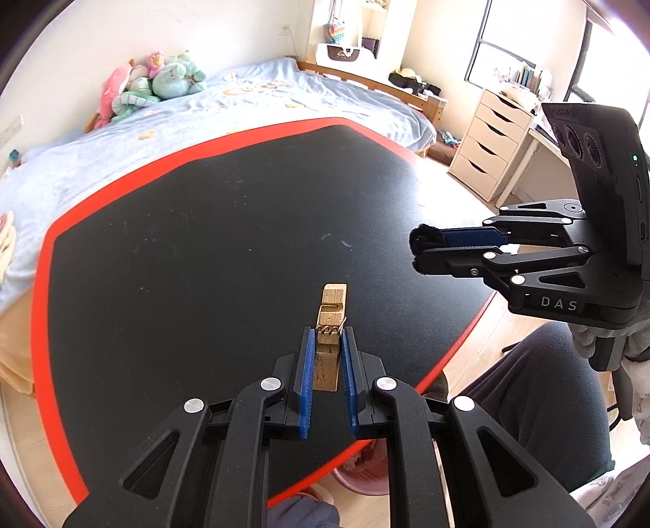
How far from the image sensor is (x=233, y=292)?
22.6 centimetres

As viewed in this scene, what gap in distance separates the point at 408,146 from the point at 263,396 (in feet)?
3.062

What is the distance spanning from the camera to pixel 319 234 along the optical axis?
0.284m

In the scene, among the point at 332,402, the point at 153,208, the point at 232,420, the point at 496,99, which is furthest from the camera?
the point at 496,99

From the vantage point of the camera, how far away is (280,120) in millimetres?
634

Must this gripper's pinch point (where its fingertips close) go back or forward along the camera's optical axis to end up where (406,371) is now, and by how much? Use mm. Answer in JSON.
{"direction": "forward", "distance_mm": 72}

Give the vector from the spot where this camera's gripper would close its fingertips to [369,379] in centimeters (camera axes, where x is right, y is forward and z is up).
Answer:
(1.5, -4.5, -0.4)

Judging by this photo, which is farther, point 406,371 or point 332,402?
point 406,371

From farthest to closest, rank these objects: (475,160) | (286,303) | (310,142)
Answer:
(475,160), (310,142), (286,303)

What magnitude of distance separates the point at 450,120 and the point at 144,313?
2.403 m

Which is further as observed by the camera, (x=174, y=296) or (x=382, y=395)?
(x=174, y=296)

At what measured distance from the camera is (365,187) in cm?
35.4

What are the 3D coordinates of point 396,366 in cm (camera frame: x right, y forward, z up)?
(6.0, 20.4, -8.1)

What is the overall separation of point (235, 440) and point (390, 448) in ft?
0.152

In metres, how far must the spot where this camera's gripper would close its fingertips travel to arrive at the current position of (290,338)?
0.087

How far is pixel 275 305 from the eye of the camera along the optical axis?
8.85 inches

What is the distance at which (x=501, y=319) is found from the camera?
834 mm

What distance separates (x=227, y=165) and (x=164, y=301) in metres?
0.246

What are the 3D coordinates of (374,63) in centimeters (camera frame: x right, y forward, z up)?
(35.3, 137.9, 161.4)

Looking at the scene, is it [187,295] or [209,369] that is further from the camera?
[187,295]

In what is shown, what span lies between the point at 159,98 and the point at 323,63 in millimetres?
1006

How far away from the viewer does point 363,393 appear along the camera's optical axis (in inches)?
3.03

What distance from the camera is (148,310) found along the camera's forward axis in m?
0.198

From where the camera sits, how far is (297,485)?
0.449 feet

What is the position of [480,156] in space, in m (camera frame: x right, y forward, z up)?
(0.947, 1.213, 0.739)

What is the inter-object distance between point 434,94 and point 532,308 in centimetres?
233.9

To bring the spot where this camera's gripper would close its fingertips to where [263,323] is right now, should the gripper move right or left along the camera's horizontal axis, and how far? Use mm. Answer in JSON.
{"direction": "left", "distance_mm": 57}
